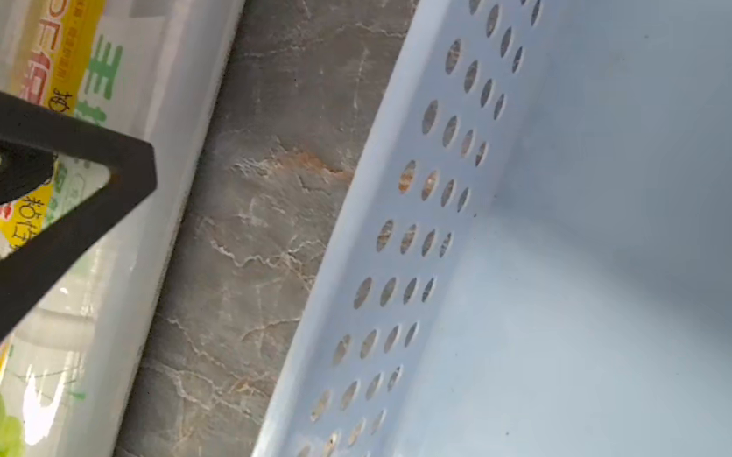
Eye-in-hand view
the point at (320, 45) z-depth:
235 millimeters
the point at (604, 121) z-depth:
189 millimeters
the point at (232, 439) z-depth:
239 millimeters
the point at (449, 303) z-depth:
205 millimeters
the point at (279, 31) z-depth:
243 millimeters
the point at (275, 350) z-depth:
233 millimeters
